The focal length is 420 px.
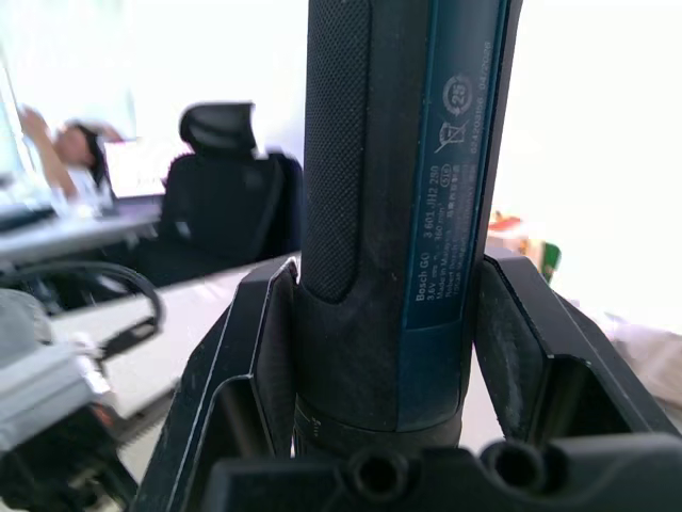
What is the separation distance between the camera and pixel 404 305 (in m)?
0.074

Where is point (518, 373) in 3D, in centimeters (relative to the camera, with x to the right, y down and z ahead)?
(2.9, 2.0, 6.8)

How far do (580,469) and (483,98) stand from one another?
2.18 inches

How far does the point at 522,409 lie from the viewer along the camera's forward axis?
0.067 meters

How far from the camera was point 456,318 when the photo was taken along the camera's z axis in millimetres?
79

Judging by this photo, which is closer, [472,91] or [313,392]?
[472,91]

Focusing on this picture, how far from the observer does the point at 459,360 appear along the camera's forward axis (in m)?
0.084

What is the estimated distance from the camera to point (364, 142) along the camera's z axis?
0.068 meters

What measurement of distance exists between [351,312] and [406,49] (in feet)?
0.146

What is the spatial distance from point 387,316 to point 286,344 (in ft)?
0.075

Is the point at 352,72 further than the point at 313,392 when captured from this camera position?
No

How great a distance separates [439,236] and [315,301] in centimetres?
2.7

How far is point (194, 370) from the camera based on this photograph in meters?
0.065

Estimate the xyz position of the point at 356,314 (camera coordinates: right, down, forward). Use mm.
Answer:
(3, 11, 76)

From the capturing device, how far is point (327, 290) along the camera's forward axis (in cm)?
7.9

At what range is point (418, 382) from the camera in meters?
0.081

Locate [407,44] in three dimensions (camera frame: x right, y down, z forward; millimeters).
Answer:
(10, -31, 63)

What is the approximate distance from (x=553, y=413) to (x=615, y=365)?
0.012 m

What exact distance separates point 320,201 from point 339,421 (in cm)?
4.5

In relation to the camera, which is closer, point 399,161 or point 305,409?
point 399,161

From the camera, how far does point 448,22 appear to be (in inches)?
2.45
